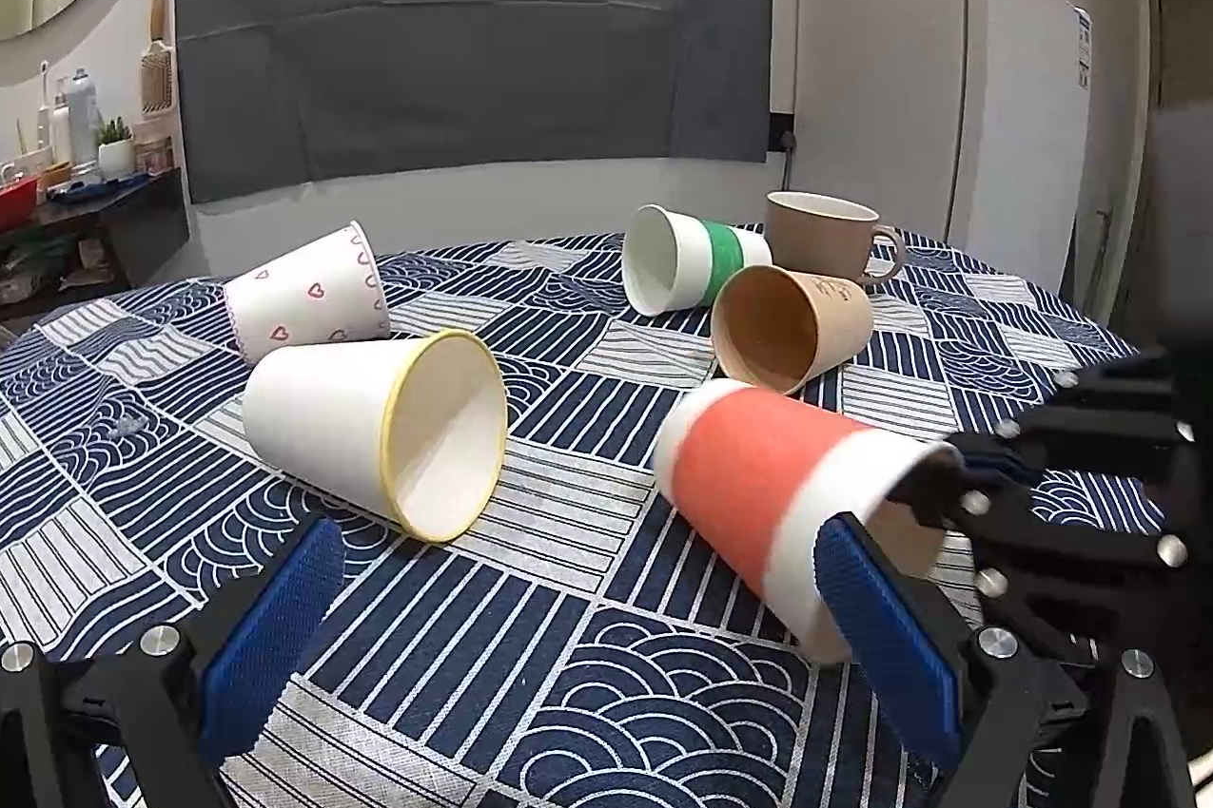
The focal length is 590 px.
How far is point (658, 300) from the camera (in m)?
0.400
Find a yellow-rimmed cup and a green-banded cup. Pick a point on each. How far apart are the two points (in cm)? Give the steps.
Yellow-rimmed cup: pixel (379, 438), depth ≈ 16.7 cm
Green-banded cup: pixel (688, 259), depth ≈ 36.2 cm
Difference in the image plane ≈ 15.6 cm
Depth difference = 36.2 - 16.7 = 19.5 cm
Straight-line distance = √(difference in the image plane² + depth difference²) = √(15.6² + 19.5²) = 25.0 cm
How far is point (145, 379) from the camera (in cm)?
29.6
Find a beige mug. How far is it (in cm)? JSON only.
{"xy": [824, 238], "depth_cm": 42.7}
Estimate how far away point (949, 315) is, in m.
0.429
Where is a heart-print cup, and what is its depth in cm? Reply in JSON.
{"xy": [306, 304], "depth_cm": 30.3}
